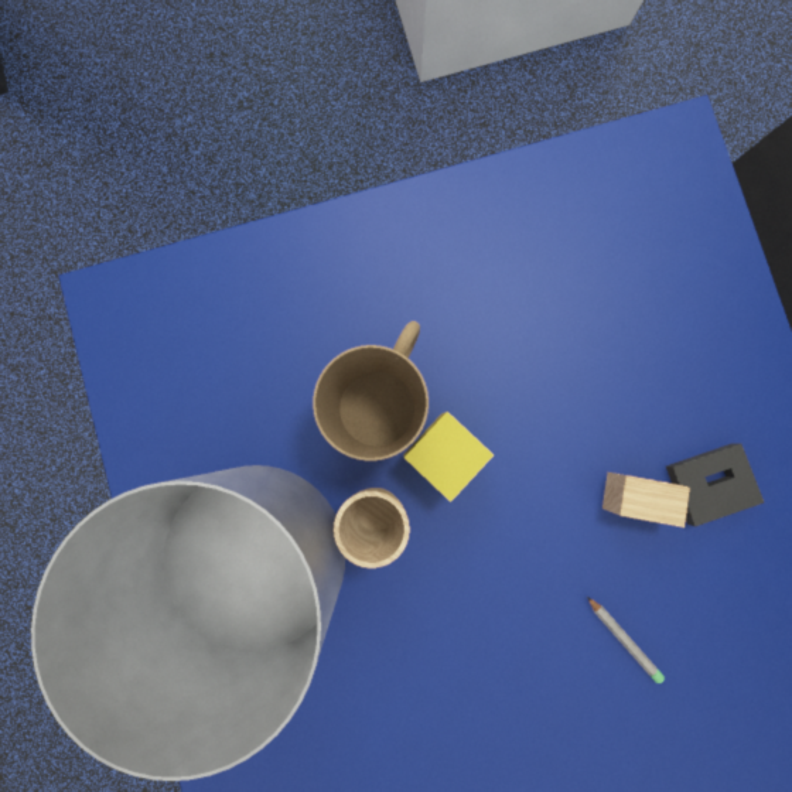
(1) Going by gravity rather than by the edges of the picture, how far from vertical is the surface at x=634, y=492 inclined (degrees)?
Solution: 90
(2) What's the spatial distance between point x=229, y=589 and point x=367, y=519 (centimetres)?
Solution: 12.7
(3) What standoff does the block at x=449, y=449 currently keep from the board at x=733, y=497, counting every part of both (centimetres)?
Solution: 15.6
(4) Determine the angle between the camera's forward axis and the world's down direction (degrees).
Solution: 4
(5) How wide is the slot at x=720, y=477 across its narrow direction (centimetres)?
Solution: 0.8
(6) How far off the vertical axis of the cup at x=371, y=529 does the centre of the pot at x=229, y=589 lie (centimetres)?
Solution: 11.0
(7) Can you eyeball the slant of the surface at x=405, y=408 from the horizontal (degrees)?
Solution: 1
